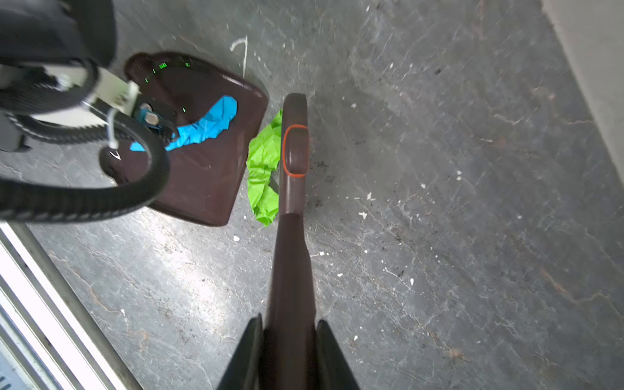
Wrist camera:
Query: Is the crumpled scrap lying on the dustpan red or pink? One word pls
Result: Blue
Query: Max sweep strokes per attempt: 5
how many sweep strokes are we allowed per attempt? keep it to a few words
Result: 5 strokes max
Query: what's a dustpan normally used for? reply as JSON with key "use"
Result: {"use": "collecting swept-up dirt and debris"}
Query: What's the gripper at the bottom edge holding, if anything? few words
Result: a long dark brown handle
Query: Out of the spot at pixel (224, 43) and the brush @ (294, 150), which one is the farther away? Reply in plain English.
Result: The spot at pixel (224, 43), it's more distant.
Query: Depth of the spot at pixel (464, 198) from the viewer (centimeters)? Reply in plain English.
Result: The depth is 35.6 cm.
